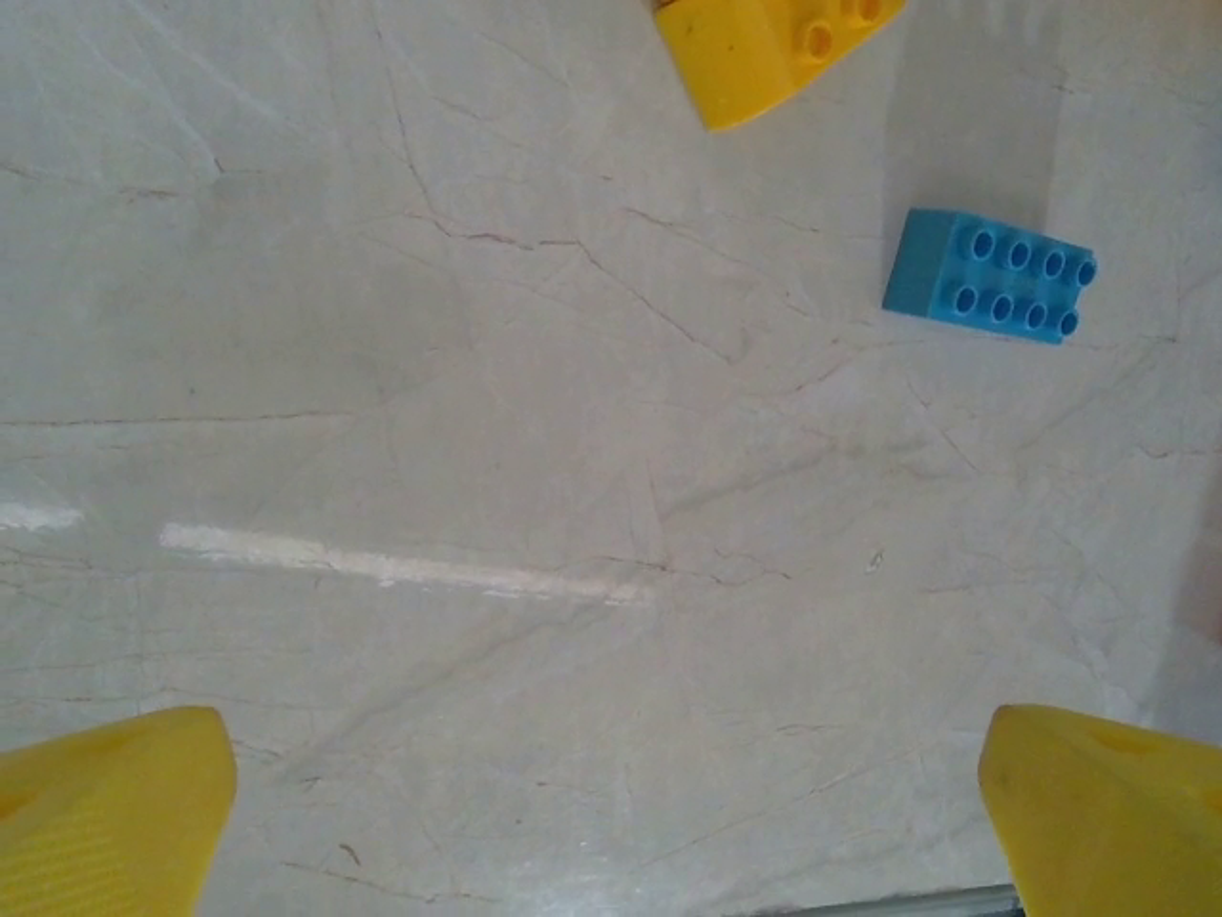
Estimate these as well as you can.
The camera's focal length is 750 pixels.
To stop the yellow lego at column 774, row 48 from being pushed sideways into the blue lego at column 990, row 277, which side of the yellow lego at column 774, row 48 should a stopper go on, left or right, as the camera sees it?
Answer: Right.
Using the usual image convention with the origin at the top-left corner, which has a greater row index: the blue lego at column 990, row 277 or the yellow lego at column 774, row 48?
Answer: The blue lego.
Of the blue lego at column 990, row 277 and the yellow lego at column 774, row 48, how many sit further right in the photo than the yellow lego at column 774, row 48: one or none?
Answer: One.
